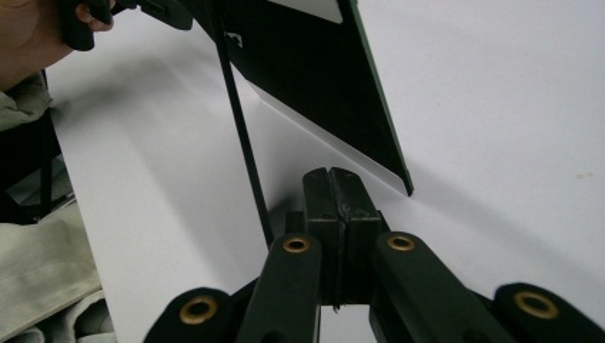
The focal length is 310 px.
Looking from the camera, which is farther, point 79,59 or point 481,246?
point 79,59

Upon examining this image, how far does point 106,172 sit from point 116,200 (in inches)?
1.59

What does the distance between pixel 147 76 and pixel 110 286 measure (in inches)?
9.41

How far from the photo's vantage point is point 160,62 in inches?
14.20

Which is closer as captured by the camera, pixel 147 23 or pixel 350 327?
pixel 350 327

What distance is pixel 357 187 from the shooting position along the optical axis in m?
0.09

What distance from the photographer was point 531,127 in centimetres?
19.3

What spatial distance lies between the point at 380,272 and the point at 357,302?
0.73 inches

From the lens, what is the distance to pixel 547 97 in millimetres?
203

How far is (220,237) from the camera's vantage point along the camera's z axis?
0.20 m

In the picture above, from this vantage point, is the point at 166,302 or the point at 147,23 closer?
the point at 166,302

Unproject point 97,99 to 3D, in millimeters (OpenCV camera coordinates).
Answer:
(-231, -81, 348)

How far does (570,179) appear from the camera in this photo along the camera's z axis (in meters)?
0.17

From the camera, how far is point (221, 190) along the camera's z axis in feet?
0.75

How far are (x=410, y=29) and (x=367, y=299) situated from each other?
0.27 meters

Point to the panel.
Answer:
[321, 79]

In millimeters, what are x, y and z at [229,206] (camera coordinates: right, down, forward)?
(-51, 25, 218)

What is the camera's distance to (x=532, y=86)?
0.21m
